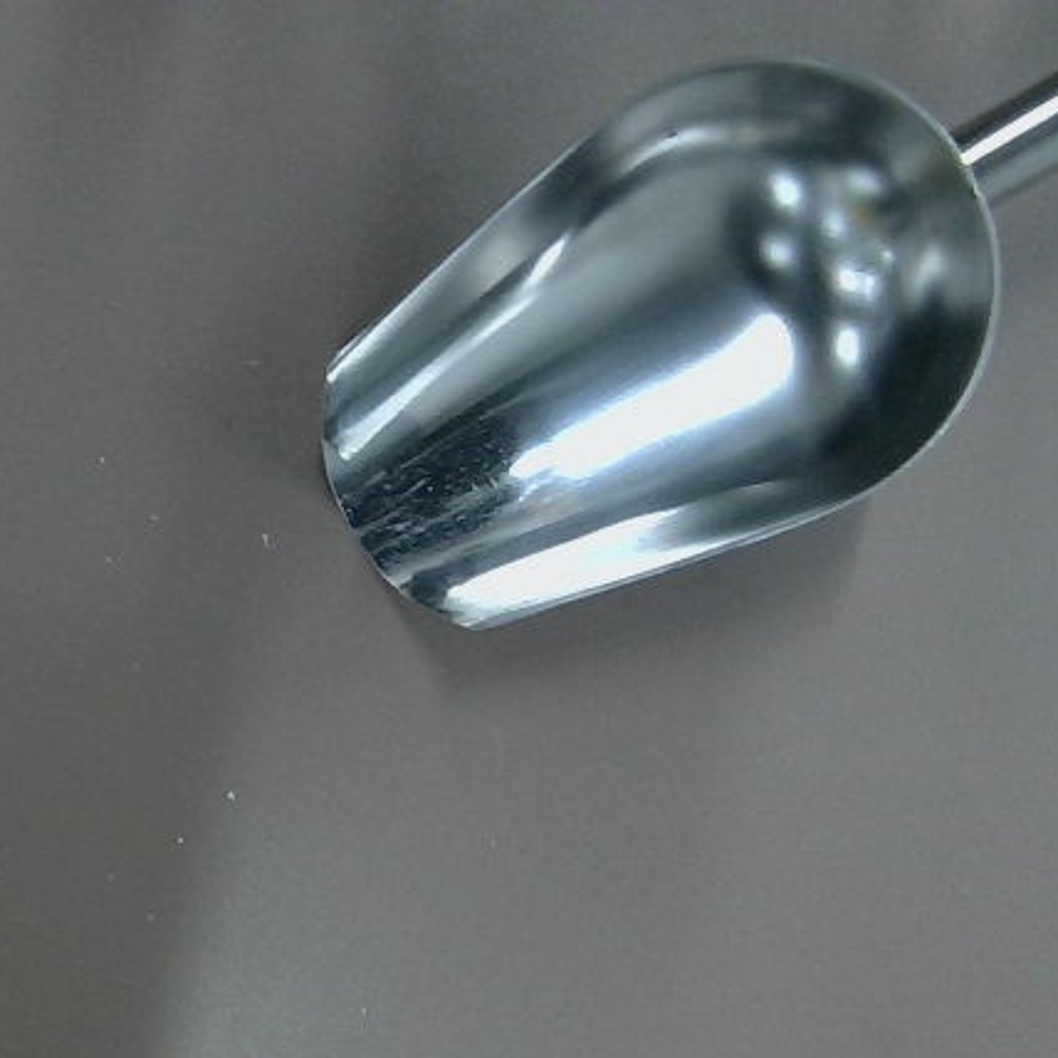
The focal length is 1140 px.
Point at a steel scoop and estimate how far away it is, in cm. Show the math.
Pixel: (683, 344)
Opposite edges: (681, 79), (826, 513)
Apparent size = sqrt((826 - 681)^2 + (513 - 79)^2) = 458 px
Physical size: about 9.7 cm
Depth = focal length * physical size / apparent size = 1140 * 9.7 / 458 = 24.1 cm
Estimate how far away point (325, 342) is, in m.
0.279
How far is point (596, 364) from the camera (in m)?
0.262
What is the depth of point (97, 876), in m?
0.278
